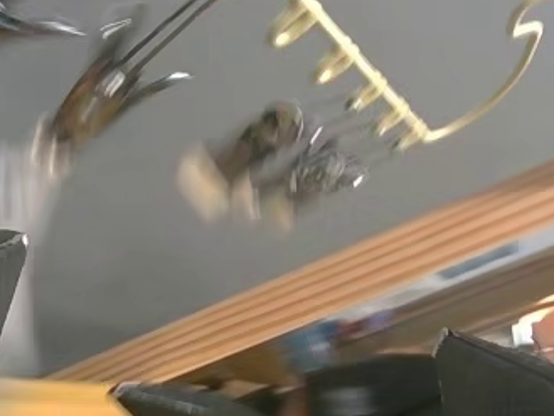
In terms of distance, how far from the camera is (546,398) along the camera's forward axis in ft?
0.26

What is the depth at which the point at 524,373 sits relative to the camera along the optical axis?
0.274ft

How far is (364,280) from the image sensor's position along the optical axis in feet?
2.15

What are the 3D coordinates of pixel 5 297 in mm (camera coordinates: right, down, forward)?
(-36, 12, 84)

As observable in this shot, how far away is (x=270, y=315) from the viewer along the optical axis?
0.68 m

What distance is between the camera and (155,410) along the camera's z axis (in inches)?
7.40

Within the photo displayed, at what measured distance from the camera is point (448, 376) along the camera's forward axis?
0.331 feet

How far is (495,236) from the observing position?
0.68 meters

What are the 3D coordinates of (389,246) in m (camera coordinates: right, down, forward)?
(0.108, 0.039, 0.653)

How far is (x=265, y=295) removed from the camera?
70.2 centimetres

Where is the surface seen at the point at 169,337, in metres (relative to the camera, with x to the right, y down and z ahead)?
(-0.120, 0.146, 0.727)

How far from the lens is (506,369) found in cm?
8.7
